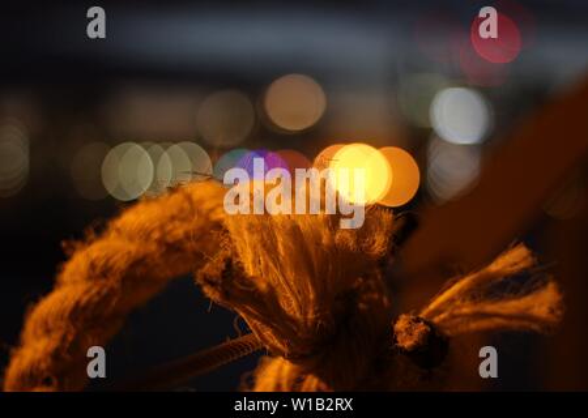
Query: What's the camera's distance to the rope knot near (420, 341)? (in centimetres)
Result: 63.8
